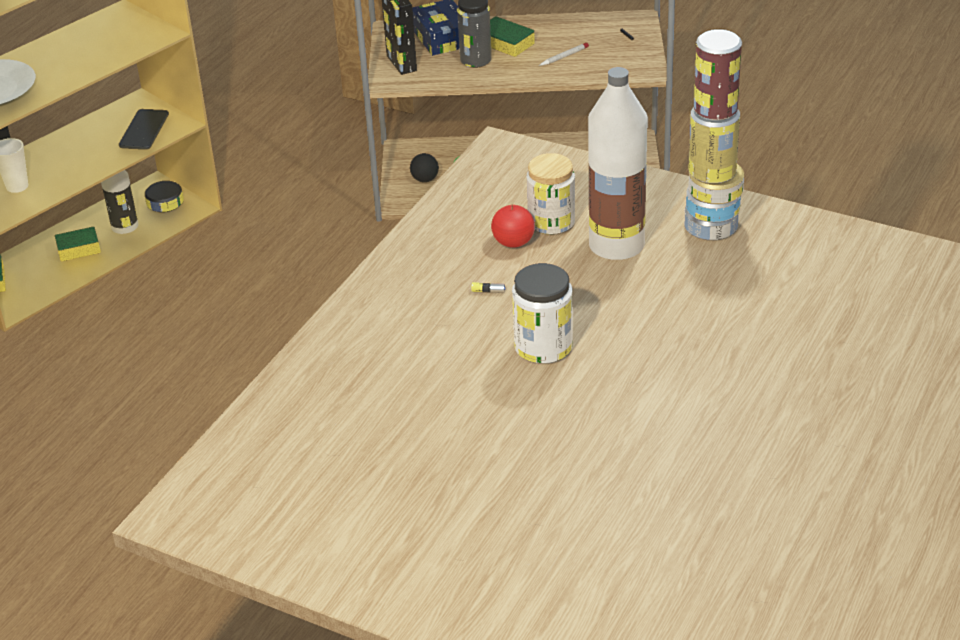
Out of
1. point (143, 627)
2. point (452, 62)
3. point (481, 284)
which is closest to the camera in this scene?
point (481, 284)

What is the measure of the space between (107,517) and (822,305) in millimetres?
1389

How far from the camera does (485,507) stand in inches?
89.95

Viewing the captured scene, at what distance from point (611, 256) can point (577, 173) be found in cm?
24.4

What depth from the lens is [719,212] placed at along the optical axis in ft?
8.790

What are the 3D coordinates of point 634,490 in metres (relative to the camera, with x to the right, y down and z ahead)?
(0.206, 0.227, 2.297)

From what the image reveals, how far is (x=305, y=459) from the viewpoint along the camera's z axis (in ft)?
7.780

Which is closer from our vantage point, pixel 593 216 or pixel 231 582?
pixel 231 582

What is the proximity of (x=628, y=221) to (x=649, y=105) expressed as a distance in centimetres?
158.9

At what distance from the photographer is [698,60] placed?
2546 millimetres

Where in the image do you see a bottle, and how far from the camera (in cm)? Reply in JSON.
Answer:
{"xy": [617, 170], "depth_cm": 258.6}

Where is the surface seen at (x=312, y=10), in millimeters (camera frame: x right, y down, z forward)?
(-449, -829, 4622)

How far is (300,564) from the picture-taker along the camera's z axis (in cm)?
222.0

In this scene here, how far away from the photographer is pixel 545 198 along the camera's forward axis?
270.0 cm

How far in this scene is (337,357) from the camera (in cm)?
253.7

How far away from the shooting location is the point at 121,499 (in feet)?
10.522

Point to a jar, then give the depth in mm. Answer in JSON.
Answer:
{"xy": [542, 313], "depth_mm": 2440}

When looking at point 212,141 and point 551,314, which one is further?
point 212,141

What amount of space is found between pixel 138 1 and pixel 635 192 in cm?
154.8
